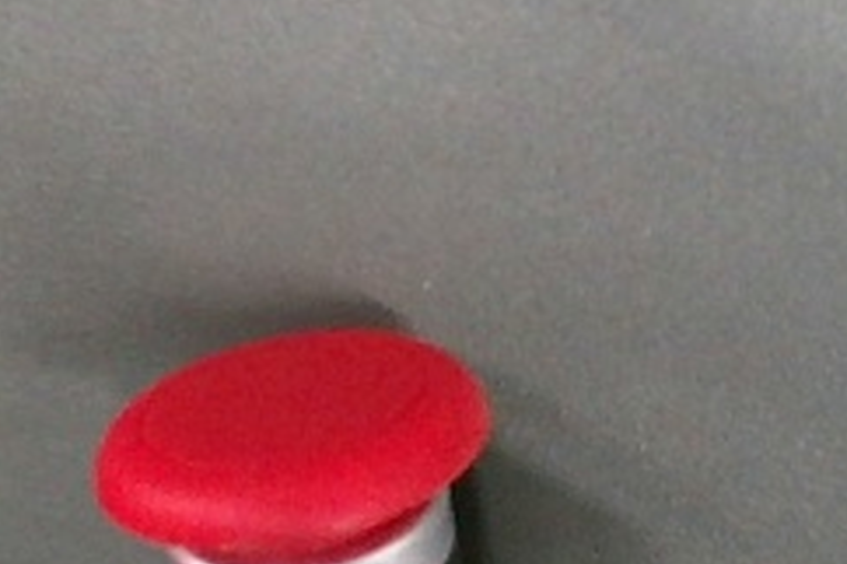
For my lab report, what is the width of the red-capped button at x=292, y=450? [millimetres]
37 millimetres
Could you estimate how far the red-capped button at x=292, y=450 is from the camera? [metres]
Somewhere near 0.121 metres.
